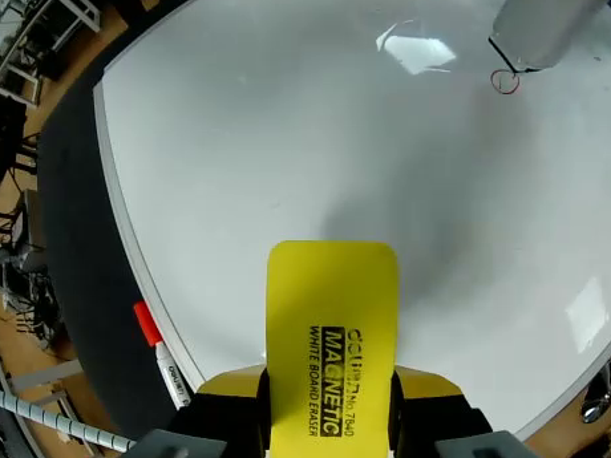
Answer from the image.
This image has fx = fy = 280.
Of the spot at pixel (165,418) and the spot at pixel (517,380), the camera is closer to the spot at pixel (517,380).
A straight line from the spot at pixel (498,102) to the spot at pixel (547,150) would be 5.7 centimeters long.
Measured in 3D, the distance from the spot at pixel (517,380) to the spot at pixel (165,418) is 29.8 centimeters.
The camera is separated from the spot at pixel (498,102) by 16.9 centimeters.
